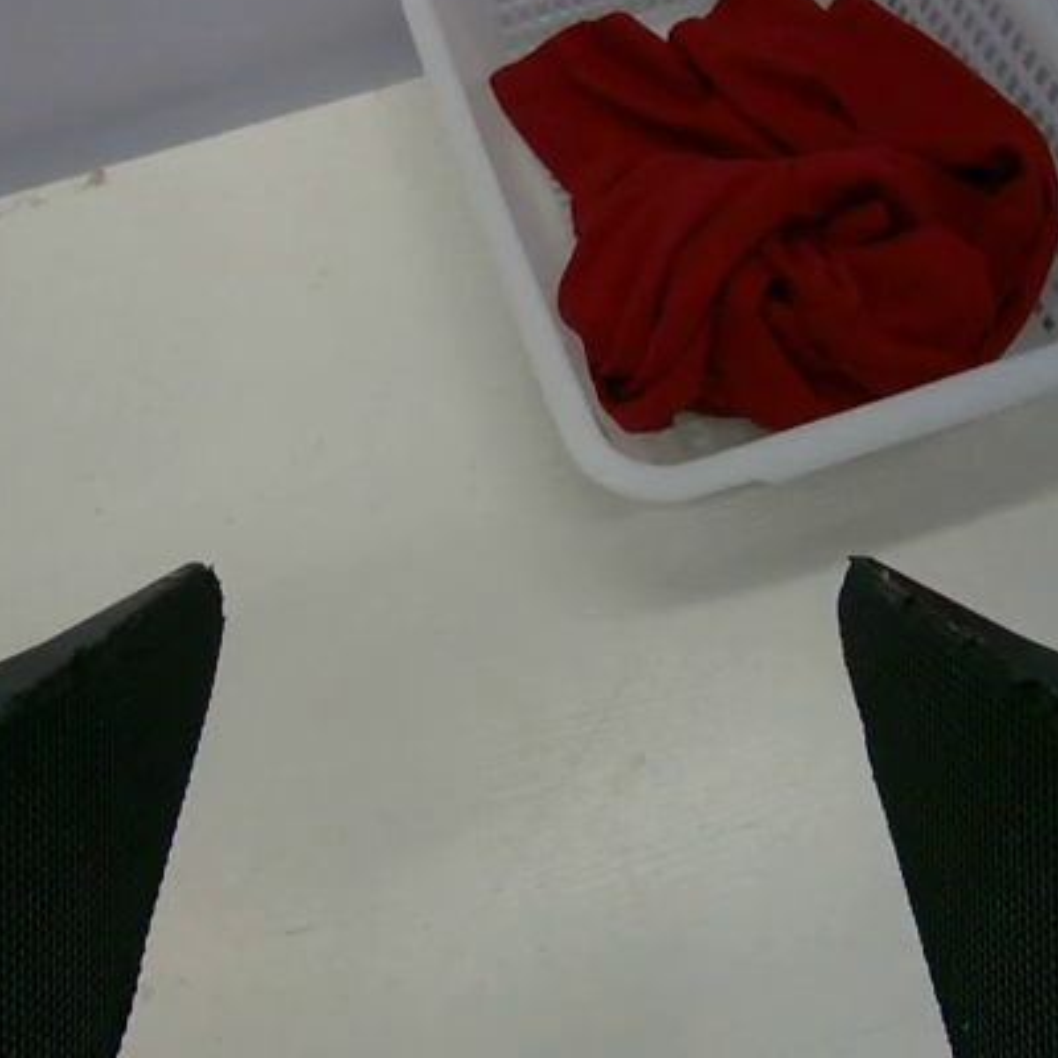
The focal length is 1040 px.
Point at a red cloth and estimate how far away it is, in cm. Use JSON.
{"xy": [815, 212], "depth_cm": 41.1}
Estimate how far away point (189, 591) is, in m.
0.14
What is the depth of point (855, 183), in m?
0.41
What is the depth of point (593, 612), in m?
0.46
